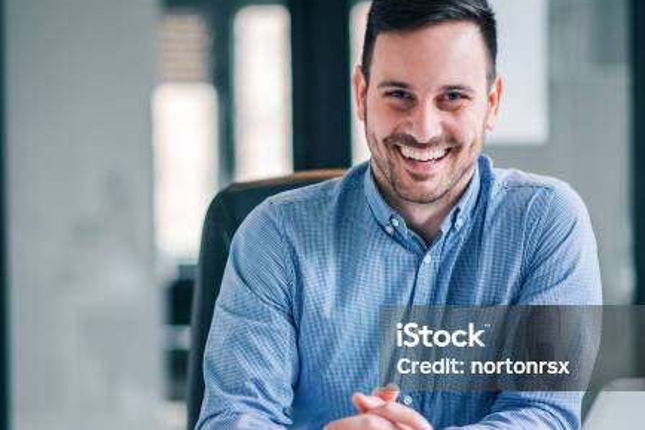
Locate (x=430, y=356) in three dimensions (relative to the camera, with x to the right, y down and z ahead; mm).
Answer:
(124, 163, 1239)

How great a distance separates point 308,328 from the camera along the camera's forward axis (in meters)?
1.53

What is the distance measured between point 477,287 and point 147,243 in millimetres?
1741

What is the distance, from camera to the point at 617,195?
10.7 ft

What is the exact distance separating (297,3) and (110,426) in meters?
1.33

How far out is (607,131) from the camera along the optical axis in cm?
325

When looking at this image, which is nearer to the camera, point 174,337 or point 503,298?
point 503,298

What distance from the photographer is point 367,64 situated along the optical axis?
1641mm

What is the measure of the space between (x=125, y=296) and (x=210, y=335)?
1624mm

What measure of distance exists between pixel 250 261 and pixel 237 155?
5.63 feet

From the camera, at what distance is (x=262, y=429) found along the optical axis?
139 cm

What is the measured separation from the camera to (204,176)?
126 inches

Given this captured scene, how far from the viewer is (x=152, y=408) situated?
10.2 ft

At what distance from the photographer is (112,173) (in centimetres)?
308

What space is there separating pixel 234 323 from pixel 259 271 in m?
0.10

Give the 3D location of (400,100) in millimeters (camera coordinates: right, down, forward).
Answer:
(114, -167, 1582)

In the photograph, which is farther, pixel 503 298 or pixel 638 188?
pixel 638 188

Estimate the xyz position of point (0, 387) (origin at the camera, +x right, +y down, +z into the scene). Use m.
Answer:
(-0.91, 0.49, 3.03)

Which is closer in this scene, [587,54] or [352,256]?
[352,256]

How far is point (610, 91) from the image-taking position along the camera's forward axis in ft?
10.7

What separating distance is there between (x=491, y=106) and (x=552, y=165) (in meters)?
1.57
